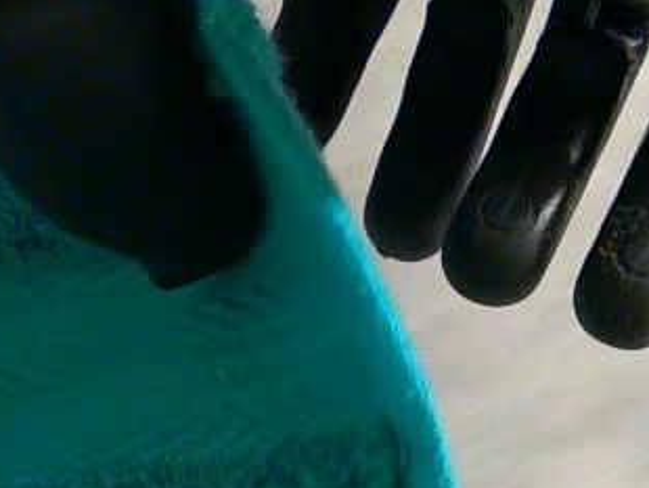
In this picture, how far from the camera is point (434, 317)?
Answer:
52.3 cm
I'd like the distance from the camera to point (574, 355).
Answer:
52.6 cm
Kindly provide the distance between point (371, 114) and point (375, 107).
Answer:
0.5 cm
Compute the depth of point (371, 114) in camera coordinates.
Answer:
53.4 cm
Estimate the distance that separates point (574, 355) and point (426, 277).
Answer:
11.1 cm
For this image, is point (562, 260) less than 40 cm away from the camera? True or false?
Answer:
false
